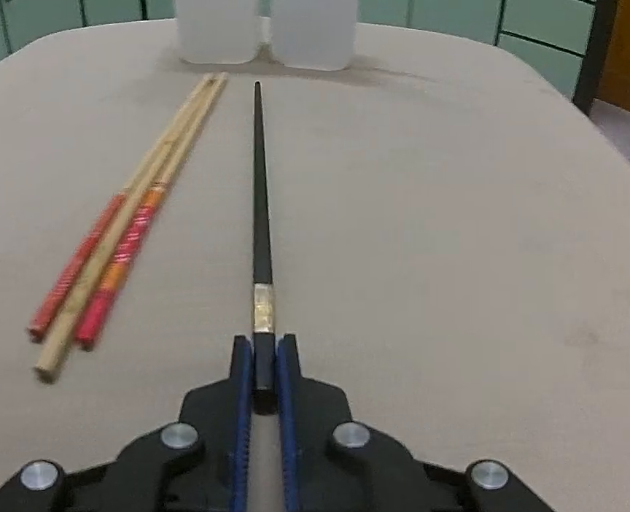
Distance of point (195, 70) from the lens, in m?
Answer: 0.314 m.
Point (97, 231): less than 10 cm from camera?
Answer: No.
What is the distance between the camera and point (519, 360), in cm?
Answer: Close to 13.8 cm.
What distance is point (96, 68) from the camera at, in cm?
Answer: 32.3 cm from the camera.
